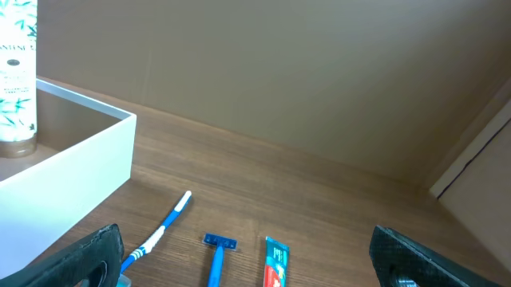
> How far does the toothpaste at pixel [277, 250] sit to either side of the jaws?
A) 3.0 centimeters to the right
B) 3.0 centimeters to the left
A) 3.0 centimeters to the right
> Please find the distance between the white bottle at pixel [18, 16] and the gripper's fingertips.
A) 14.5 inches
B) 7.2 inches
A) 14.5 inches
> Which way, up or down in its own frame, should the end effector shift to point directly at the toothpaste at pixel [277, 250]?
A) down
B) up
A) down
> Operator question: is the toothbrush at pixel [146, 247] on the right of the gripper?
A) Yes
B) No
B) No
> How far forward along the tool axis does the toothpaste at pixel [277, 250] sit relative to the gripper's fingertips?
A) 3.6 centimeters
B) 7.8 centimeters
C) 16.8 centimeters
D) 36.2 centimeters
C) 16.8 centimeters
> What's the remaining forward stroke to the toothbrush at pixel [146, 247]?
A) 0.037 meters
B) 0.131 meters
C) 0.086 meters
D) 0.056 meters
B) 0.131 meters
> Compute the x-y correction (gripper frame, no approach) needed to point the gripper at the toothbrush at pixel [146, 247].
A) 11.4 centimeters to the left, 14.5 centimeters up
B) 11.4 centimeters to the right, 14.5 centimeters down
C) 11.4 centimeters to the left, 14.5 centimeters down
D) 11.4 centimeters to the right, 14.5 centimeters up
C) 11.4 centimeters to the left, 14.5 centimeters down
